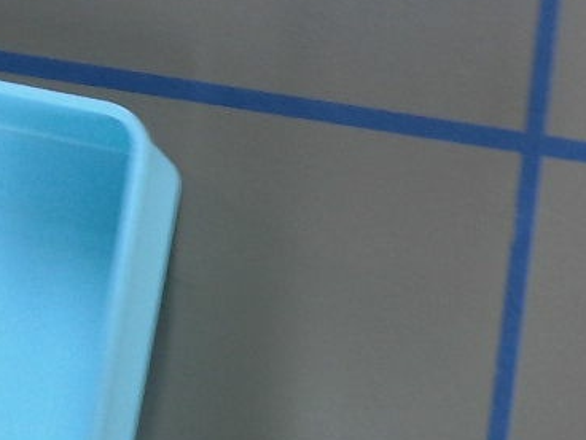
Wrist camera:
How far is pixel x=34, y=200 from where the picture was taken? 37.7 cm
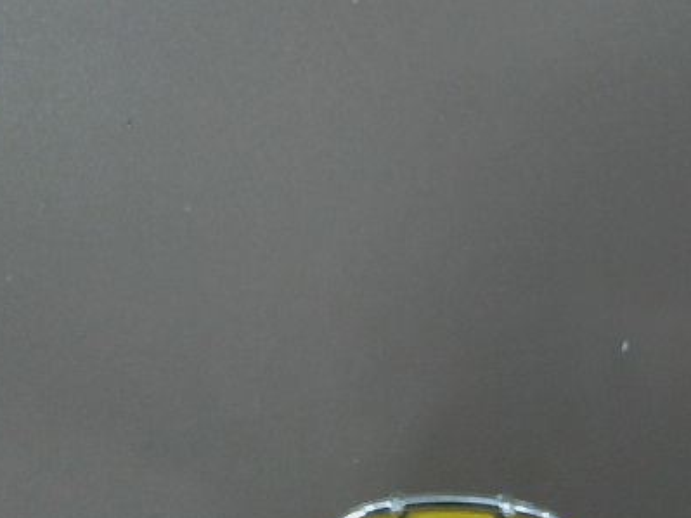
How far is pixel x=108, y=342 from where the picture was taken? 18.7 cm
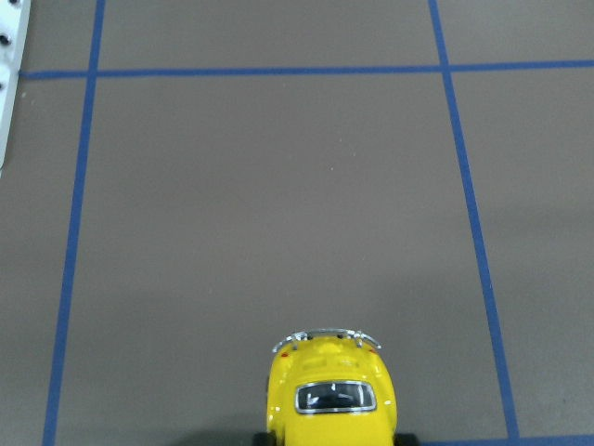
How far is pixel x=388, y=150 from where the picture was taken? 44.3 cm
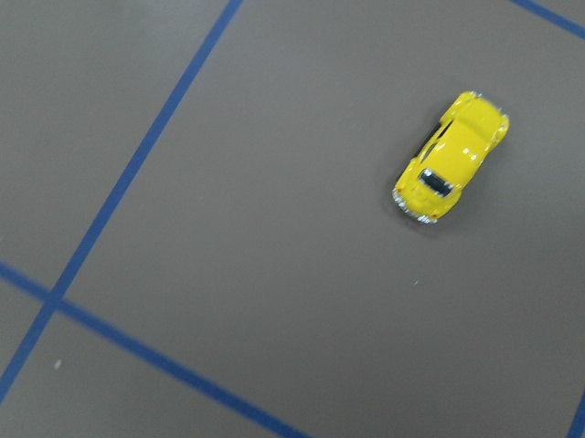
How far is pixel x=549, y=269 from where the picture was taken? 31.6 cm
